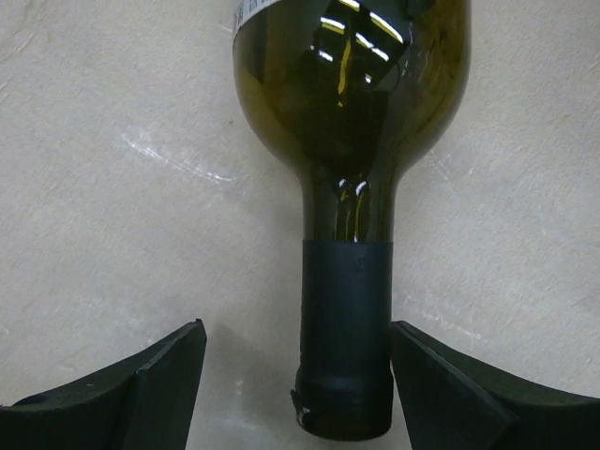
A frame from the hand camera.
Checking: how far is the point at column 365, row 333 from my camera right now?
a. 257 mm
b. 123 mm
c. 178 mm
b
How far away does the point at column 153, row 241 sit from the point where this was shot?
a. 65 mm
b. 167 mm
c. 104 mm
b
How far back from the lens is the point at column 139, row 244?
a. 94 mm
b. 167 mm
b
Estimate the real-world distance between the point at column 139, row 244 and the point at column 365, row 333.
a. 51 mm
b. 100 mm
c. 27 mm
b
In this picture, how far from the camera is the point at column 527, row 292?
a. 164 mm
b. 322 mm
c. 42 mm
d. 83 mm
a
